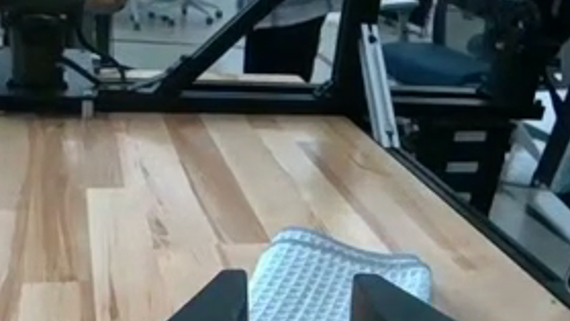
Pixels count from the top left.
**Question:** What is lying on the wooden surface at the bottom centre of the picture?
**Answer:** It is a pale blue and white cloth towel with a waffle texture.

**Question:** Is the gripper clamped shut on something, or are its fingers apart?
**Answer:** fingers apart

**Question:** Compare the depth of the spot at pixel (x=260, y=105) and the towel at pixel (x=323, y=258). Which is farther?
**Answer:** The spot at pixel (x=260, y=105).

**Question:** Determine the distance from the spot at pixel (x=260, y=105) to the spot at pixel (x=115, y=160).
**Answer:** 23.6 cm.

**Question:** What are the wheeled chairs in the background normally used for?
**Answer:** sitting on

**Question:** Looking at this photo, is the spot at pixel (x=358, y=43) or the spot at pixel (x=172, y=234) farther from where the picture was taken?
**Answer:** The spot at pixel (x=358, y=43).

